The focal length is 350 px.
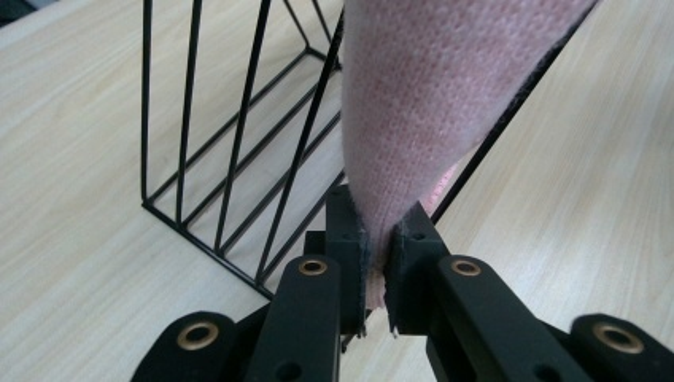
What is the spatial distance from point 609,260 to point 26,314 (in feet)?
1.247

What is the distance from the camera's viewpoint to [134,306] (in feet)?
0.673

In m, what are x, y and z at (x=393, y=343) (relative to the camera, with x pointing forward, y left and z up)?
(0.209, -0.034, -0.092)

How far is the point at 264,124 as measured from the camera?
10.76 inches

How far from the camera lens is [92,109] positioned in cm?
26.9

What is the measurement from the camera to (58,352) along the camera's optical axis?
0.192 metres

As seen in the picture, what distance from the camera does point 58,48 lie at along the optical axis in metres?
0.294

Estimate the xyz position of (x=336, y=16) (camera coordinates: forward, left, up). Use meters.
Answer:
(0.342, 0.001, 0.173)

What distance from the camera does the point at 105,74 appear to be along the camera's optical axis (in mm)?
286

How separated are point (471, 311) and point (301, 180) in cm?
20.7

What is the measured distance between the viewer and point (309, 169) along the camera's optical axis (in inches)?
10.15

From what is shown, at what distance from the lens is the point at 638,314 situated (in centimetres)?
23.0

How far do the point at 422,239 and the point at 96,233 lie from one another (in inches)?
9.14

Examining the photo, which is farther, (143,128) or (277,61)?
(277,61)

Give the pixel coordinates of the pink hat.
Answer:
[414,112]

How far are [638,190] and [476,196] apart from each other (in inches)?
5.46

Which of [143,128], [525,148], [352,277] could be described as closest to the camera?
[352,277]
